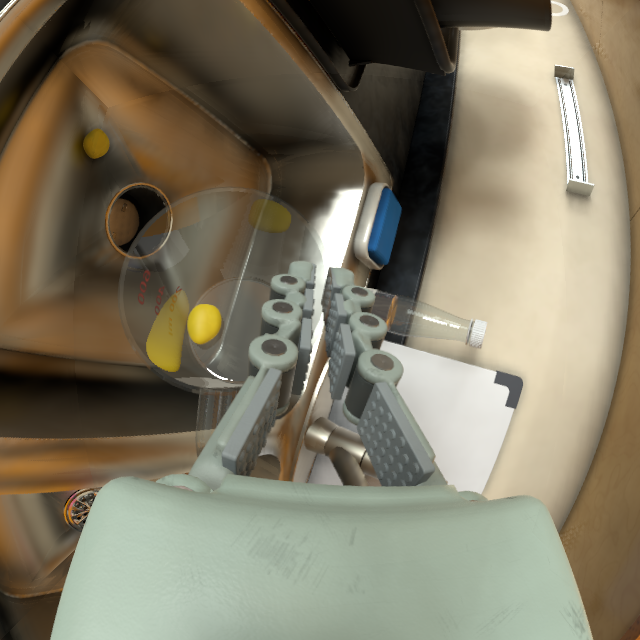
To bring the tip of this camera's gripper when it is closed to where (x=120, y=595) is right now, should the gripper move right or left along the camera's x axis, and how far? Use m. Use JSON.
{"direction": "left", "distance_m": 0.023}

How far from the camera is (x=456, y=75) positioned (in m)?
0.49

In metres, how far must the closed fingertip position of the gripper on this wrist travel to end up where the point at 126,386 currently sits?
0.26

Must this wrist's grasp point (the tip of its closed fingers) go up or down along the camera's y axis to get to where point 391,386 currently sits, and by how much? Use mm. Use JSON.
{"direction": "down", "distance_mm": 29}

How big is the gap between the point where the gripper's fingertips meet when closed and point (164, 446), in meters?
0.19

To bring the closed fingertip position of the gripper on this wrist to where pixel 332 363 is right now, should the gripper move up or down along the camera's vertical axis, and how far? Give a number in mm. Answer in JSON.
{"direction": "down", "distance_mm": 26}

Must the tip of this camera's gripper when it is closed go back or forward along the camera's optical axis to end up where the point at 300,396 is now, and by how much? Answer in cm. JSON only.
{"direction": "forward", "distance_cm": 24.4}

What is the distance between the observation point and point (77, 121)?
0.702 ft

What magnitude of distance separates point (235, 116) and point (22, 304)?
34.8 cm

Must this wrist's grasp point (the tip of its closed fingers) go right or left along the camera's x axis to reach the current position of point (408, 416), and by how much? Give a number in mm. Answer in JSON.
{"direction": "right", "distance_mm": 24}

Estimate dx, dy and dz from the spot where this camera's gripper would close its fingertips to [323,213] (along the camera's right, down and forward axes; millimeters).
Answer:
(5, -142, 282)

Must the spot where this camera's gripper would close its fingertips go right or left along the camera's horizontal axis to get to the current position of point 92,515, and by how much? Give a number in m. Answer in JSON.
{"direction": "left", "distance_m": 0.032}

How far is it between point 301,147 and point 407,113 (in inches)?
9.94

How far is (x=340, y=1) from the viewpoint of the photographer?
18.8cm

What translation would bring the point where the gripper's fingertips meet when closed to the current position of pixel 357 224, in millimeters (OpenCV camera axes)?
(52, -121, 263)

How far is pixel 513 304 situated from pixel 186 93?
1.803 feet

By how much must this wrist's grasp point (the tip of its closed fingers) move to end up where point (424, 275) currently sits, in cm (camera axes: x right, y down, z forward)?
(17.3, -6.4, 34.5)

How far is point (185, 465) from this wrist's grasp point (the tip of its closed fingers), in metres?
0.21

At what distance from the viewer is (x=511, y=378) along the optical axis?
1.282ft

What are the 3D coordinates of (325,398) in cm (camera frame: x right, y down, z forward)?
(0.8, 11.1, 43.3)
